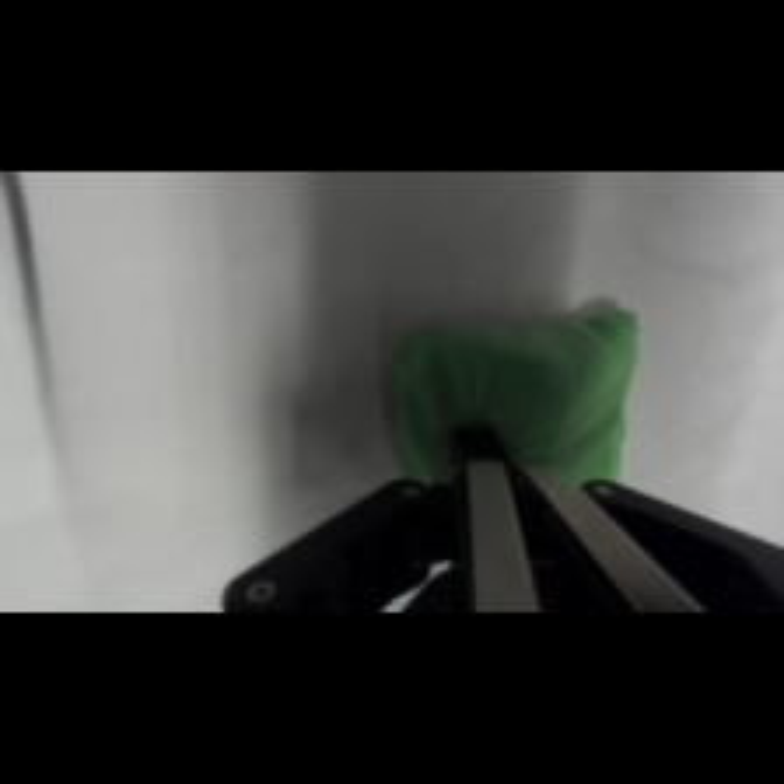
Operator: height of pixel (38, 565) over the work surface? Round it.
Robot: 0 cm
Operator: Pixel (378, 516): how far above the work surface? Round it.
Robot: 9 cm
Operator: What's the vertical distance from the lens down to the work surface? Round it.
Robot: 17 cm
